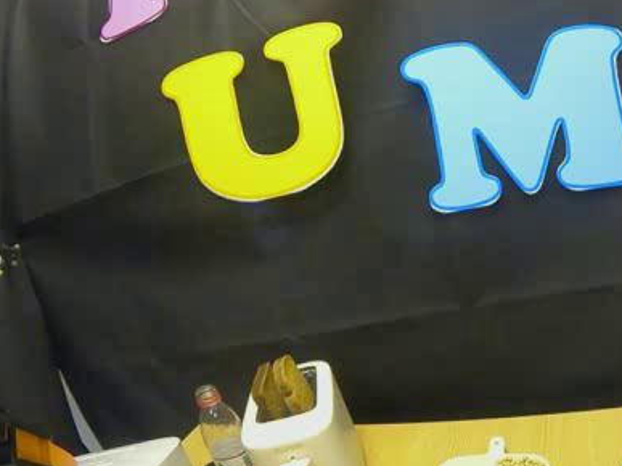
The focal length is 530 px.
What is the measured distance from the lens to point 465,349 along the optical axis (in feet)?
2.66

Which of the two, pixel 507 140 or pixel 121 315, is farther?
pixel 121 315

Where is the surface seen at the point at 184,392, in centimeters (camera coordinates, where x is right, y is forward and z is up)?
(-27.3, 99.4, -34.7)

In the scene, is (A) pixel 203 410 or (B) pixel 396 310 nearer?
(A) pixel 203 410

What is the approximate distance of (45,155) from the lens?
1003 mm

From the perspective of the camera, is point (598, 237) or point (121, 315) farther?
point (121, 315)

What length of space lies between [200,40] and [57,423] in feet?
3.04

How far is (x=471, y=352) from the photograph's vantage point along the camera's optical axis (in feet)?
2.65

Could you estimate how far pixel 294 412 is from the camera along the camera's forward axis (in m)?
0.60

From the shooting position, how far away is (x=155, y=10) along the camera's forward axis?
0.95 meters

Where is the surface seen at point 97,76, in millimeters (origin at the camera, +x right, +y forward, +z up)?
(-471, 988, 382)

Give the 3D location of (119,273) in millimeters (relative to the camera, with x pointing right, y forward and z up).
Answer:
(-389, 997, -76)

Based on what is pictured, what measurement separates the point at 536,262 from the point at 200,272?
1.951 feet

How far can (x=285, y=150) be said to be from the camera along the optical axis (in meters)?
0.88

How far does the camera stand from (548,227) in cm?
74.0

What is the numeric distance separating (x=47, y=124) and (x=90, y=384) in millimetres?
622

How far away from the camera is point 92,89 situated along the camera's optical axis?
3.252 feet

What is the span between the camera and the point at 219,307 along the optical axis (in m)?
0.96

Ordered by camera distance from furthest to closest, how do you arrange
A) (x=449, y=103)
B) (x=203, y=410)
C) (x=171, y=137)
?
(x=171, y=137) > (x=449, y=103) > (x=203, y=410)

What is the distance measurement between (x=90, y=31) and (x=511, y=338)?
3.643ft

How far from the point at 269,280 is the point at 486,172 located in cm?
42.2

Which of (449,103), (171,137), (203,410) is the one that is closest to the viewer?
(203,410)

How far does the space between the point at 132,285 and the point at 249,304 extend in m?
0.26
